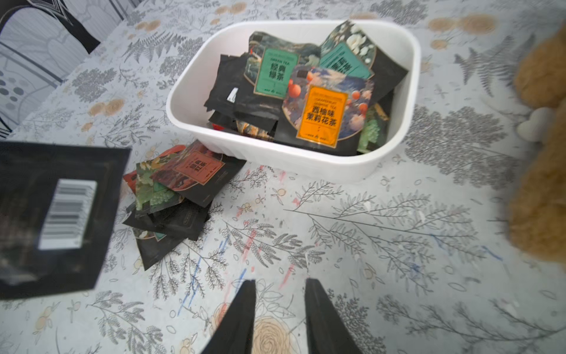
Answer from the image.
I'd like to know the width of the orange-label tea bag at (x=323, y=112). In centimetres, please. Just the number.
4

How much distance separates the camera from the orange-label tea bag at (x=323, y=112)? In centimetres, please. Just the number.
19

